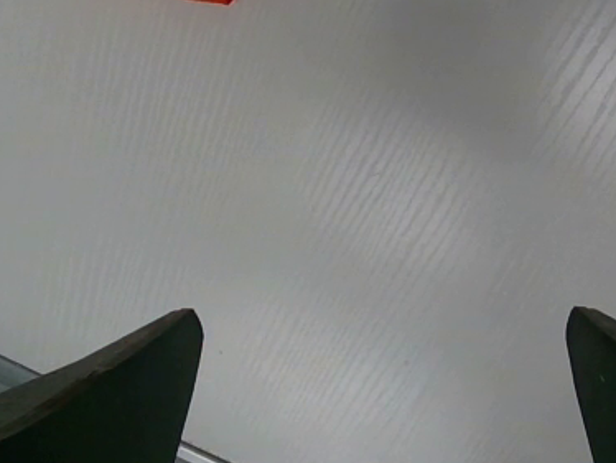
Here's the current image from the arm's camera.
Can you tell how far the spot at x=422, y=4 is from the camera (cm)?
I'd estimate 26.3 cm.
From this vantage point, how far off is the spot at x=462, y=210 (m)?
0.294 m or so.
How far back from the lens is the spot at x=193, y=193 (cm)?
32.6 cm, roughly.
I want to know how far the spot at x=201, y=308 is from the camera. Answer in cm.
The camera is 35.3 cm from the spot at x=201, y=308.
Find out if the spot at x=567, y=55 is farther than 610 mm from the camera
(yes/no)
No.
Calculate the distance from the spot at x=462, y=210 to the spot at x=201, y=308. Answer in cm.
Estimated: 15.0 cm.
